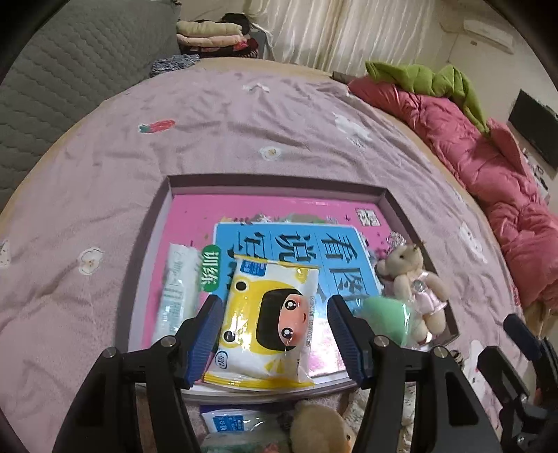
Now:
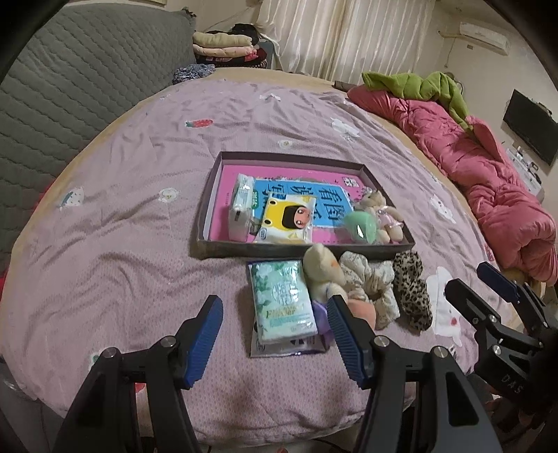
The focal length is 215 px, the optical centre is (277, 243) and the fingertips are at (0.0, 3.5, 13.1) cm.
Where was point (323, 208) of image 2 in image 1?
[329, 279]
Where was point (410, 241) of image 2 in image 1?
[453, 331]
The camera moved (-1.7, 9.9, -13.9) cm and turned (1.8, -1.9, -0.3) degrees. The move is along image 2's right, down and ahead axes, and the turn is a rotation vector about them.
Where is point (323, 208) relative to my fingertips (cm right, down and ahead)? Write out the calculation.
Same point in image 1: (329, 279)
Lens distortion: small
Corrected for the turn = (329, 279) rotated by (-1.8, 1.9, 0.3) degrees = (337, 287)
Parallax in y = 287 - 208 = 79 px
Pixels from centre = 287 - 243 = 44 px
Depth = (focal length * move down - pixels from centre * move ahead) / parallax = (215 * 9.9 - 44 * (-13.9)) / 79 = (2128.5 - (-611.6)) / 79 = 2740.1 / 79 = 34.7 cm
Right of the camera ≈ 7.7 cm
Down from the camera ≈ -5.8 cm
From the fingertips = (right, down, depth) - fingertips = (7.7, -5.8, 34.7) - (0.0, 3.5, 13.1) = (7.7, -9.3, 21.6) cm
Is that point where the fingertips would close? no
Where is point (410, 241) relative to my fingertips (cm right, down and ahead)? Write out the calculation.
Same point in image 1: (453, 331)
Lens distortion: too large to triangulate
Depth ≈ 28.4 cm
Right of the camera ≈ 20.5 cm
Down from the camera ≈ -0.4 cm
From the fingertips = (right, down, depth) - fingertips = (20.5, -0.4, 28.4) - (0.0, 3.5, 13.1) = (20.5, -3.9, 15.3) cm
Is that point where the fingertips would close? no
